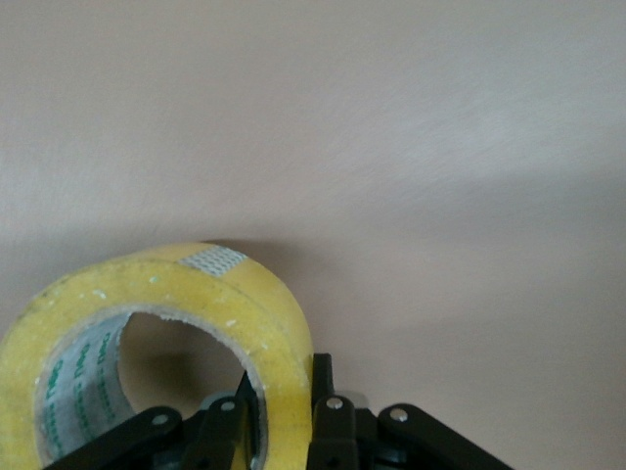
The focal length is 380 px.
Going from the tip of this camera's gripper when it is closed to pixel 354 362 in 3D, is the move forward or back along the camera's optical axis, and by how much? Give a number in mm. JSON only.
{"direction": "forward", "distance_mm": 21}

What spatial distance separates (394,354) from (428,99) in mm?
122

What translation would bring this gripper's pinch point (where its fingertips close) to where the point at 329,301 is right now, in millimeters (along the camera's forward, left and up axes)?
(17, -17, 29)

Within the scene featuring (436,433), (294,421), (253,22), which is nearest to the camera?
(436,433)

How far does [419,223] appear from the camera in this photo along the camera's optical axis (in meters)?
0.18

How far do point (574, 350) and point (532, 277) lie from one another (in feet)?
0.14

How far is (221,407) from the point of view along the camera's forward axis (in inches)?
4.56

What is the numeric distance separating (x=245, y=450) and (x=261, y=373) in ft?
0.07

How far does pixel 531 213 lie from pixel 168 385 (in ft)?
0.64

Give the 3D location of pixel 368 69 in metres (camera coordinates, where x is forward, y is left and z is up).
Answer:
(0.172, -0.024, 0.076)

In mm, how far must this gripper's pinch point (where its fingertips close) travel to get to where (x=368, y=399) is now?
48

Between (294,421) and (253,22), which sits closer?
(294,421)

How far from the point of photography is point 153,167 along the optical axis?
6.79 inches

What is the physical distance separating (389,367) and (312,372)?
5.9 cm

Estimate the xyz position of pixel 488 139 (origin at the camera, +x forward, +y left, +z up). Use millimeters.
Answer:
(177, -81, 46)

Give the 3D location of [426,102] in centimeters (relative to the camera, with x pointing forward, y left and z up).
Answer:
(17.4, -5.2, 6.2)

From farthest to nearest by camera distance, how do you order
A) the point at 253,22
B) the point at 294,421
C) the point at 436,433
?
1. the point at 253,22
2. the point at 294,421
3. the point at 436,433

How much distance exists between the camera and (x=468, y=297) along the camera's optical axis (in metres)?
0.18

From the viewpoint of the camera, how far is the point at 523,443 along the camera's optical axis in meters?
0.19

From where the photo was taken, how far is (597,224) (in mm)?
183

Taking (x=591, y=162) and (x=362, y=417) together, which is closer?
(x=362, y=417)

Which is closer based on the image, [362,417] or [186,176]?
[362,417]

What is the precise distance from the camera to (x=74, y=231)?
17.4cm

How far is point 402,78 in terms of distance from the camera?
0.567 ft

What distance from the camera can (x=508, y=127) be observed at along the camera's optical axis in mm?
177

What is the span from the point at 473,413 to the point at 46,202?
0.752 feet

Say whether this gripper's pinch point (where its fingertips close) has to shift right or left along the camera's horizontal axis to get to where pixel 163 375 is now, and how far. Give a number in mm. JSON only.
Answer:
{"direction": "left", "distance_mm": 63}
